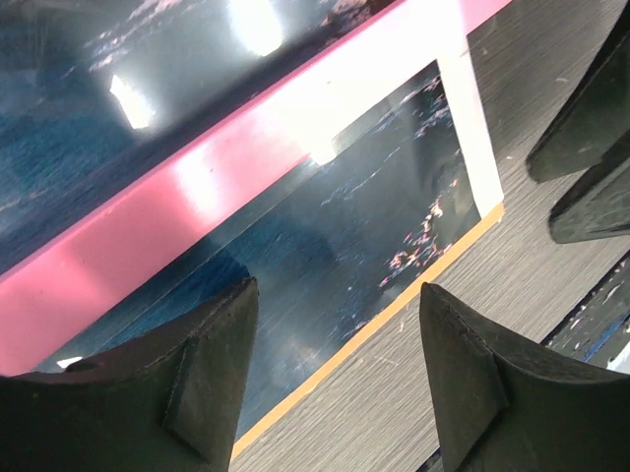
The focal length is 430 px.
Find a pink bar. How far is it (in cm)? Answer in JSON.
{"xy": [27, 314], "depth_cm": 9.2}
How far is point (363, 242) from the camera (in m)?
0.17
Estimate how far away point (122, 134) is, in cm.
11.4
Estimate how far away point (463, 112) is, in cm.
17.7
